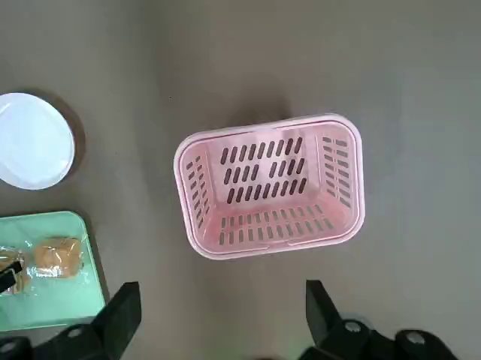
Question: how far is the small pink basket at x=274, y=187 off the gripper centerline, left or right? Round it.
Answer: 0.07 m right

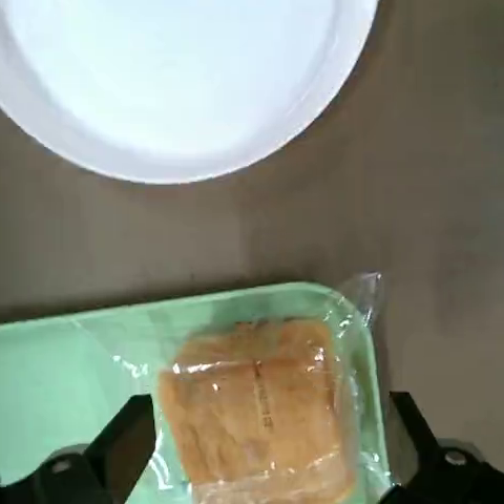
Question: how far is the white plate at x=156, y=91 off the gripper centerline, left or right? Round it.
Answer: 0.06 m left

